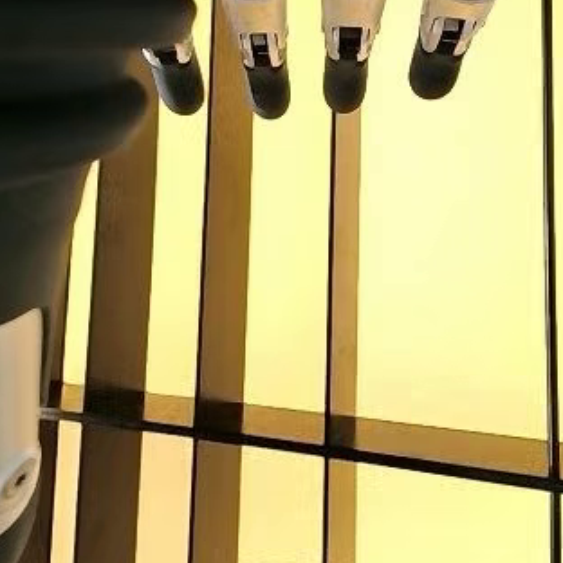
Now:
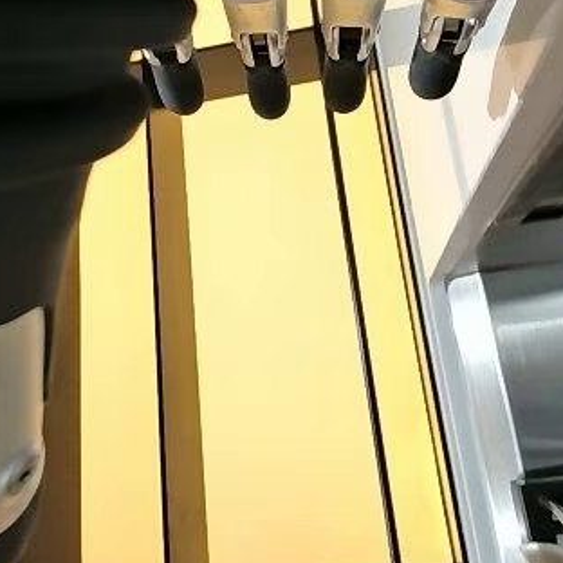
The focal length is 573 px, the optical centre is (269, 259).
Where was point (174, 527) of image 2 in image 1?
[331, 362]
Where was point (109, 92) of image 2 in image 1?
on the gripper
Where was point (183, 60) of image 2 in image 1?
on the gripper
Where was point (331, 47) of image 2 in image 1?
on the gripper
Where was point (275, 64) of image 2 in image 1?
on the gripper
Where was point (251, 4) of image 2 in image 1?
on the gripper
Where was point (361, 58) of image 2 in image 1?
on the gripper
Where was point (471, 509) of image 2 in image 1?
out of view
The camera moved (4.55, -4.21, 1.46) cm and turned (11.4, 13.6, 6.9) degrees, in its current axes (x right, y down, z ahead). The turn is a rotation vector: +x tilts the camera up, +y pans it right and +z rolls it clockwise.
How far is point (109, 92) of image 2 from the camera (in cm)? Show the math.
In image 1: it moves with the camera, so can't triangulate
Depth ~ 6.1 cm
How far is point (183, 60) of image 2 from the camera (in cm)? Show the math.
In image 1: it moves with the camera, so can't triangulate
Depth ~ 15.4 cm
